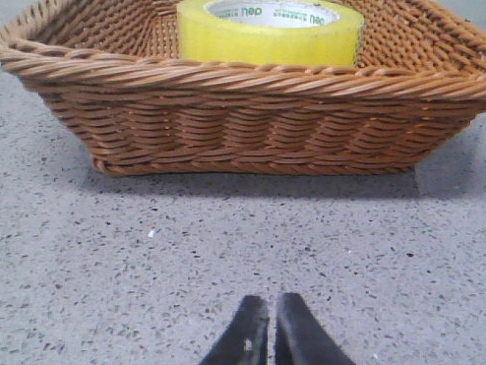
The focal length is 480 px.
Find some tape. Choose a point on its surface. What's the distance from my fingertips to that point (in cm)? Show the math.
Where the fingertips would meet: at (269, 352), depth ≈ 11.6 cm
Tape: at (269, 30), depth ≈ 25.1 cm
Ahead = object depth - fingertip depth = 25.1 - 11.6 = 13.5 cm
Right of the fingertips ≈ -0.1 cm
Down from the fingertips ≈ -12.8 cm
Total distance = √(ahead² + right² + down²) = √(13.5² + (-0.1)² + (-12.8)²) = 18.6 cm
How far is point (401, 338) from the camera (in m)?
0.174
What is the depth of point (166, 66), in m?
0.191
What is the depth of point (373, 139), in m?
0.234
